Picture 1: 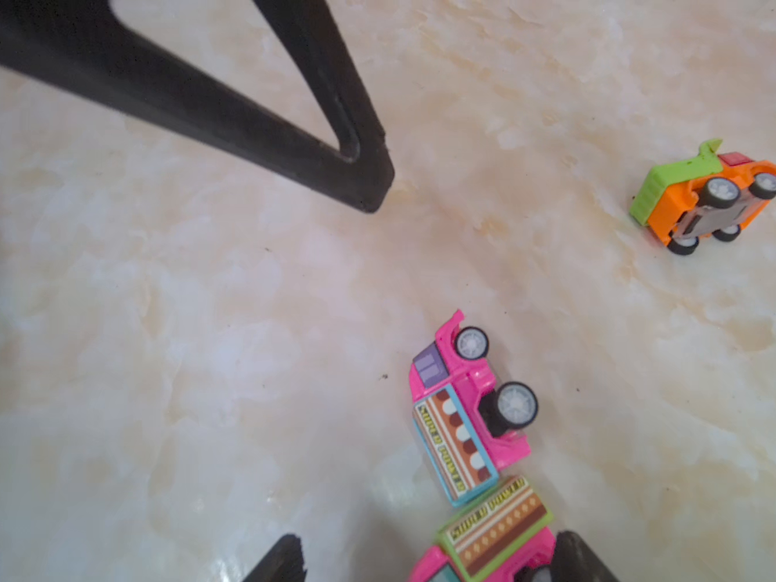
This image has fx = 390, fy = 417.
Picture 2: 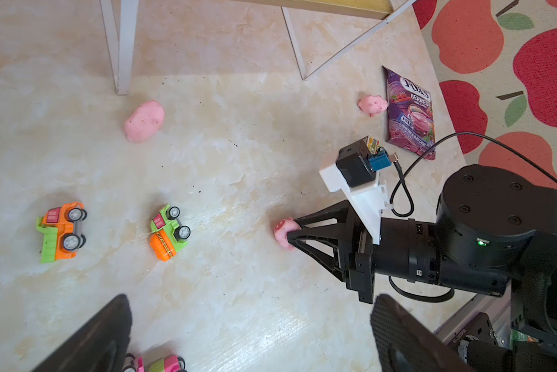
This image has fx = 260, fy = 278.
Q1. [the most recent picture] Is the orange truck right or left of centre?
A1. left

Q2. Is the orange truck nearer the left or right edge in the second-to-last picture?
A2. right

